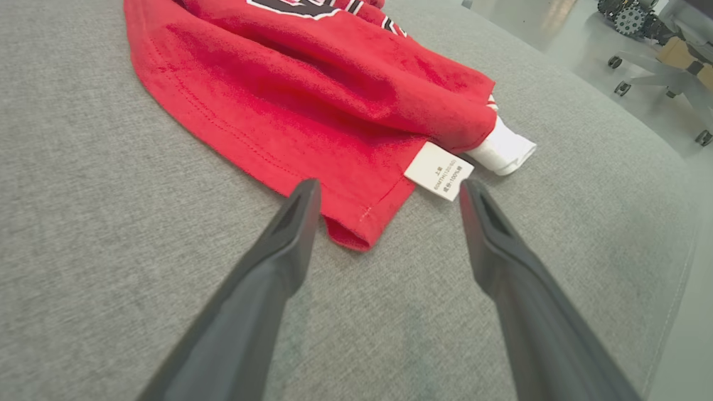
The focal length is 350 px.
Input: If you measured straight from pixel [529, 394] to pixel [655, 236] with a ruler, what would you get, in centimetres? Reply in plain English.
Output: Going straight from pixel [529, 394] to pixel [655, 236] covers 21.9 cm.
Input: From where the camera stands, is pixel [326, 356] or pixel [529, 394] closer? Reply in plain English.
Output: Measured from the camera, the closer of pixel [326, 356] and pixel [529, 394] is pixel [529, 394].
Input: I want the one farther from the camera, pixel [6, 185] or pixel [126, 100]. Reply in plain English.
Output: Between pixel [6, 185] and pixel [126, 100], the more distant from the lens is pixel [126, 100].
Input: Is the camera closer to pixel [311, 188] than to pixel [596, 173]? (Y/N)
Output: Y.
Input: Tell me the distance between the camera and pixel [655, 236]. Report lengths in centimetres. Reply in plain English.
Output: The picture puts pixel [655, 236] at a depth of 21.3 cm.
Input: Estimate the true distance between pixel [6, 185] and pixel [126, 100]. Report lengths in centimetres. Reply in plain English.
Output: The distance from pixel [6, 185] to pixel [126, 100] is 6.8 cm.
